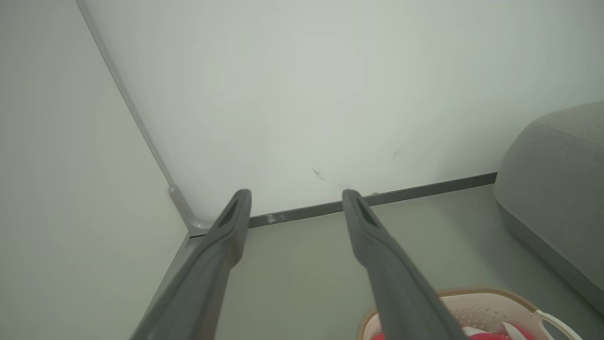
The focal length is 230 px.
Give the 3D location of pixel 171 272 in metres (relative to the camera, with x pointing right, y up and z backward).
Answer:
(-0.361, -0.255, -0.622)

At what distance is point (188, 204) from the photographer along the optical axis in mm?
780

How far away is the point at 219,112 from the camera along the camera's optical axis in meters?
0.654

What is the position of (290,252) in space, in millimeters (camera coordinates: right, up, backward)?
(-36, -223, -712)

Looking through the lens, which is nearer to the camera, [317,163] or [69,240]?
[69,240]

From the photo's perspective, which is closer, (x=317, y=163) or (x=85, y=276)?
(x=85, y=276)

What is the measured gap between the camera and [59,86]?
0.439 meters

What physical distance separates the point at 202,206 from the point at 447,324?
0.842m

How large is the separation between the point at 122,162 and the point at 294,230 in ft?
1.747

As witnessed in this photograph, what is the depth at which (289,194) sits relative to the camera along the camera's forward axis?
791mm

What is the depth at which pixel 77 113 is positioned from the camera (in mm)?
471

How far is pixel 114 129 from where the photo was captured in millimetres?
559

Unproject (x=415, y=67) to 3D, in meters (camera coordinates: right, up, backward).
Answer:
(0.306, 0.308, -0.608)

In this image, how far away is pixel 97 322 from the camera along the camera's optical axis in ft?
1.408

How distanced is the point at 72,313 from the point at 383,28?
902 mm

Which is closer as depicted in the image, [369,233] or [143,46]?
[369,233]

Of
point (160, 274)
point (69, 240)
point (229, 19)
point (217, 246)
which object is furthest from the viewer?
point (160, 274)

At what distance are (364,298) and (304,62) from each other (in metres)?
0.615

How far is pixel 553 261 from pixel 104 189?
999mm

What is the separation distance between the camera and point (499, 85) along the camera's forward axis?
630 mm

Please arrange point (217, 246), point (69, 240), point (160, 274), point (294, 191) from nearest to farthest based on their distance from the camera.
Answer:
point (217, 246), point (69, 240), point (160, 274), point (294, 191)

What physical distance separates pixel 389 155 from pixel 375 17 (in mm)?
381

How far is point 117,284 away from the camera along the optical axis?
49.2 cm
